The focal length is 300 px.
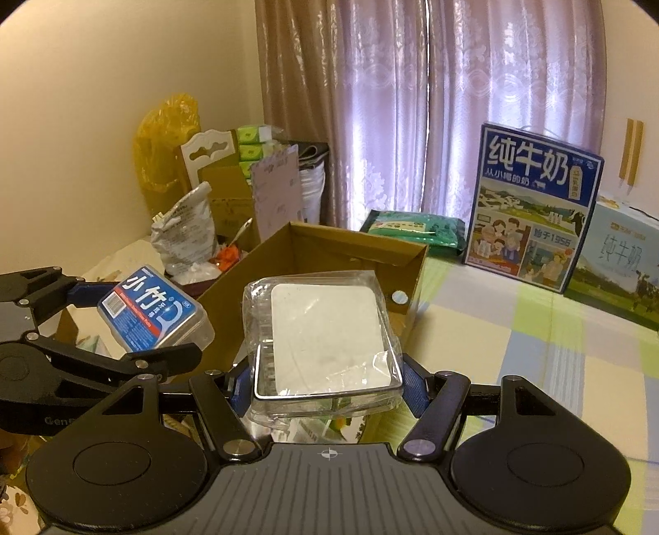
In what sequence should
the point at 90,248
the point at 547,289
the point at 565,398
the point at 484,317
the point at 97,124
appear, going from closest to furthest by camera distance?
the point at 565,398
the point at 484,317
the point at 547,289
the point at 97,124
the point at 90,248

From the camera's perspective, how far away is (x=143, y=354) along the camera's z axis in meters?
0.136

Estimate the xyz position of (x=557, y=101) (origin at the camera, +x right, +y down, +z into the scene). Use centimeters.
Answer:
(98.8, -79.2, 87.1)

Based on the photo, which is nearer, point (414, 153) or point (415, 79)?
point (415, 79)

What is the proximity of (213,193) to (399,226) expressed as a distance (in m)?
0.826

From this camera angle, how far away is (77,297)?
0.165 metres

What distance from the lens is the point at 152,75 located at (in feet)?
3.567

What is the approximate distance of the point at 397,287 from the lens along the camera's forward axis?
44.6 cm

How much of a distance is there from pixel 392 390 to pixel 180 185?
1448mm

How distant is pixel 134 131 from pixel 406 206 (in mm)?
1471

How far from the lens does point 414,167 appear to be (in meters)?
1.445

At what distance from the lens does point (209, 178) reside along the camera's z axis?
1.101m

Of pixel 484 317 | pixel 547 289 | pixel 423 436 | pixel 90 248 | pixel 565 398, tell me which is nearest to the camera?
pixel 423 436

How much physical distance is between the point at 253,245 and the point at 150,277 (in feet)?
3.360

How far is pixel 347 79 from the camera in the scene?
1.306m

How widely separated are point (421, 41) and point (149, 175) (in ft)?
4.668

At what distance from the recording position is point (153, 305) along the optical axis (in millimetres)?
173

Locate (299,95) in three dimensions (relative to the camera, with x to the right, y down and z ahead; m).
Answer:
(-0.169, -1.098, 1.544)

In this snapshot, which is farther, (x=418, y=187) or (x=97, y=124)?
(x=418, y=187)

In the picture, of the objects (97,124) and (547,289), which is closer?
(547,289)

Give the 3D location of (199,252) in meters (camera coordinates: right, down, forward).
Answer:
(-0.478, -0.118, 1.069)

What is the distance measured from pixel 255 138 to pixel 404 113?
72.5cm

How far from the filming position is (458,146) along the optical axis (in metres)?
1.264
